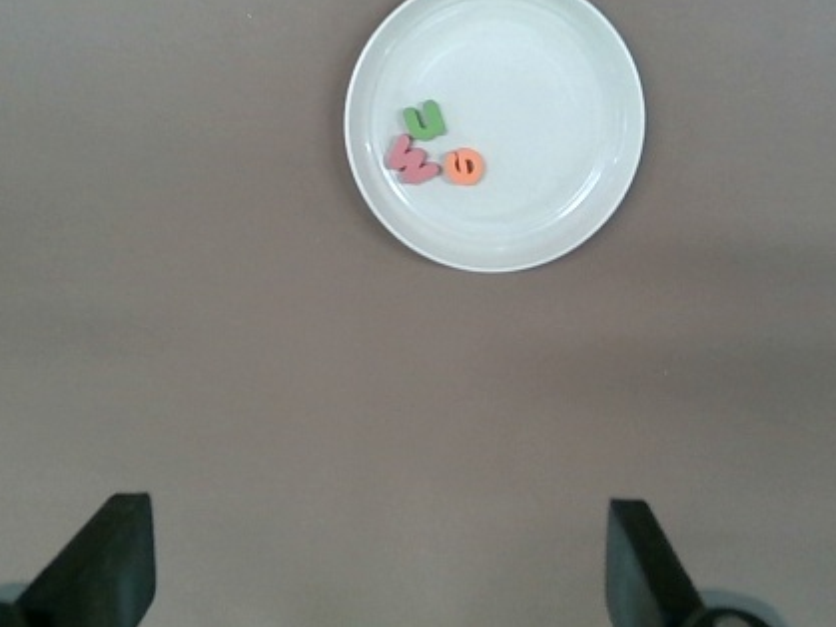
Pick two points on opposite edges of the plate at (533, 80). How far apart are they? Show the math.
Actual span: about 19.9 cm
Opposite edges: (344, 121), (645, 121)
Span in the image = 645 - 344 = 301 px
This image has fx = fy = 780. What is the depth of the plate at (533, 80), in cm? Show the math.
Distance from the camera = focal length * actual span / span in the image = 780 * 19.9 / 301 = 51.6 cm
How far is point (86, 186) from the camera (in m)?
0.55
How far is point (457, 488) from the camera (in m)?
0.60
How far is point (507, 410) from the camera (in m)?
0.58
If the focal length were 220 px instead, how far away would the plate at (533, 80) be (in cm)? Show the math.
Distance from the camera = focal length * actual span / span in the image = 220 * 19.9 / 301 = 14.5 cm
